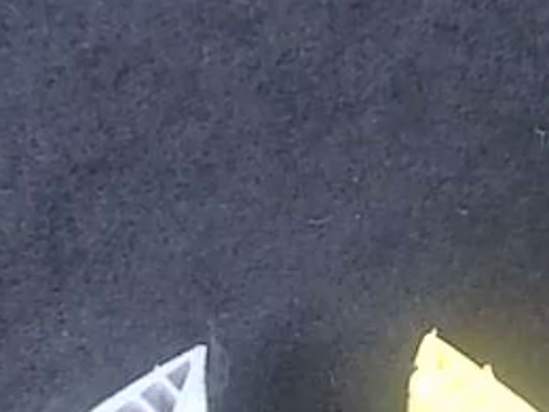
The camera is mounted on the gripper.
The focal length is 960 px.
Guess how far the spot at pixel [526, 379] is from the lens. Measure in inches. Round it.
6 inches, roughly.

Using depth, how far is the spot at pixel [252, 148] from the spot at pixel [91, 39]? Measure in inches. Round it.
Close to 1 inch.

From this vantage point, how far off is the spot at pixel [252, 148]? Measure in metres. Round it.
It's about 0.14 metres away.

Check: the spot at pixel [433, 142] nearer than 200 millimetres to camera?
Yes

